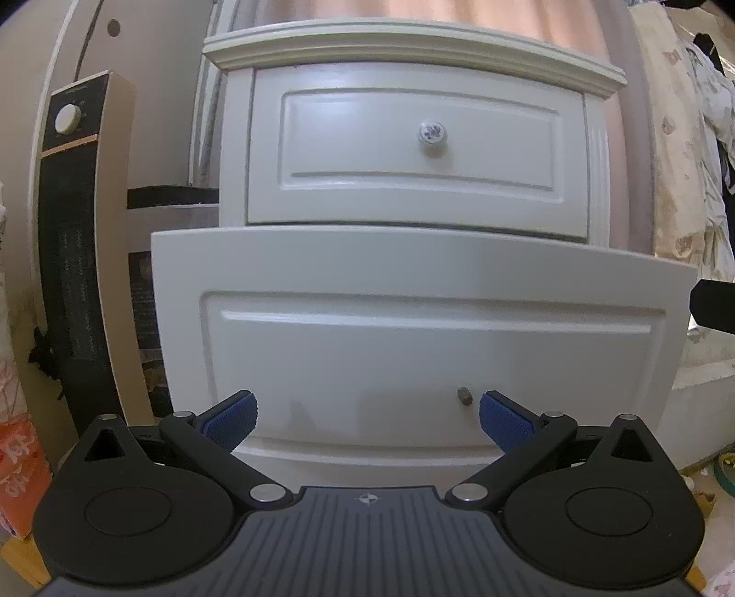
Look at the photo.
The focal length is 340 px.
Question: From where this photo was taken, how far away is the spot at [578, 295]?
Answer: 0.177 meters.

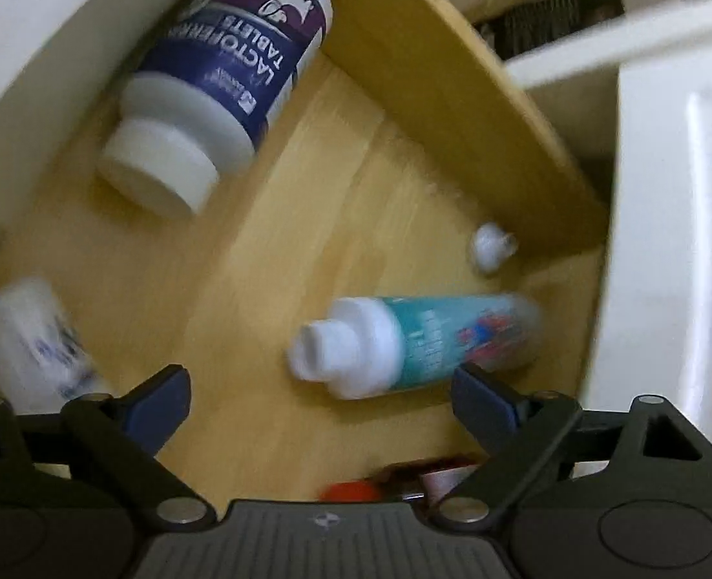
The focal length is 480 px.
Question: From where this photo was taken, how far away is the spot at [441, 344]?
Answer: 0.233 meters.

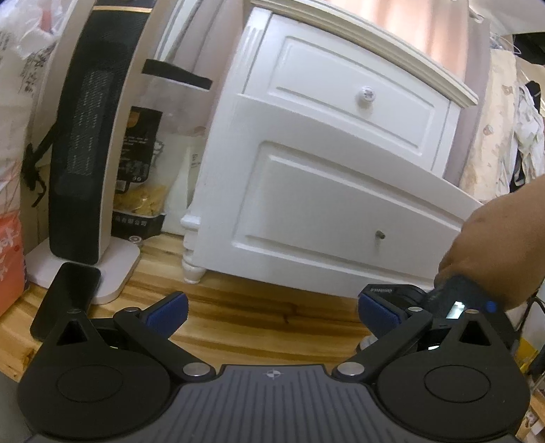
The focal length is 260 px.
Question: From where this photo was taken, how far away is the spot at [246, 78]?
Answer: 0.372 meters.

